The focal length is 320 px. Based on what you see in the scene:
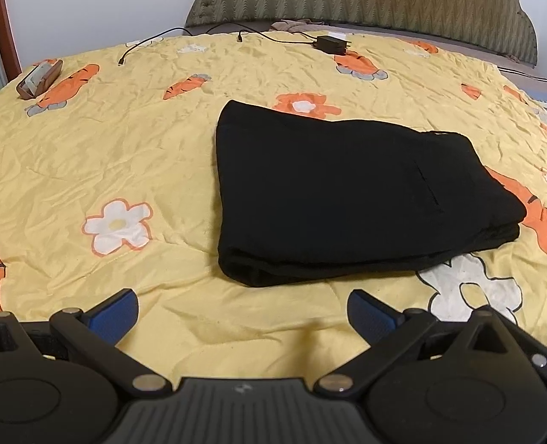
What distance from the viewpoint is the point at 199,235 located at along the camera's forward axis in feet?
0.783

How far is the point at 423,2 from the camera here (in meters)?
1.054

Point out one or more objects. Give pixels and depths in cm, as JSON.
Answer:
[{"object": "black pants", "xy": [358, 196], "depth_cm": 24.5}, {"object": "yellow quilt", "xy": [81, 165], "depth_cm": 30.0}]

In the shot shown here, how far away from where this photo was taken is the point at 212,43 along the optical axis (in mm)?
654

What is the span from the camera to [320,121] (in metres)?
0.331

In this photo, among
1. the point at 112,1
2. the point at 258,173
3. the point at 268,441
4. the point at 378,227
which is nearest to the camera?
the point at 268,441

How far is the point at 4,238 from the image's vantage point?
0.215m

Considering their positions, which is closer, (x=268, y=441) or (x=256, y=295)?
(x=268, y=441)

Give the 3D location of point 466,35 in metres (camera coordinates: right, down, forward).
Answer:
(1.026, -0.934, 1.200)

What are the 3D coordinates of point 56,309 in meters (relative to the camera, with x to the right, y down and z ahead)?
(-0.147, 0.062, 0.175)

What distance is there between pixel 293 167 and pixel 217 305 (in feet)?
0.433

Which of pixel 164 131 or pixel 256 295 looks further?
pixel 164 131

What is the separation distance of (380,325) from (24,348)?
117 mm

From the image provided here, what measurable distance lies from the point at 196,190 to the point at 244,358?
0.159m

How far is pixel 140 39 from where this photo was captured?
0.994m

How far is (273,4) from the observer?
99.1 centimetres

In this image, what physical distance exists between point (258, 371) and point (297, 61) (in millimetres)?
560

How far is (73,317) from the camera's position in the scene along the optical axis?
0.280 feet
